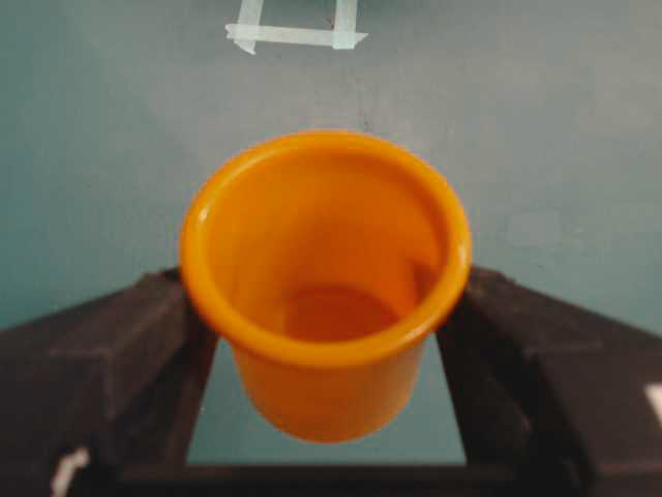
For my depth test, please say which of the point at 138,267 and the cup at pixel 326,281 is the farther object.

the point at 138,267

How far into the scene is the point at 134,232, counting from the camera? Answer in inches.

11.7 in

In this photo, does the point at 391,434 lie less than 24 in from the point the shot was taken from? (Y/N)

Y

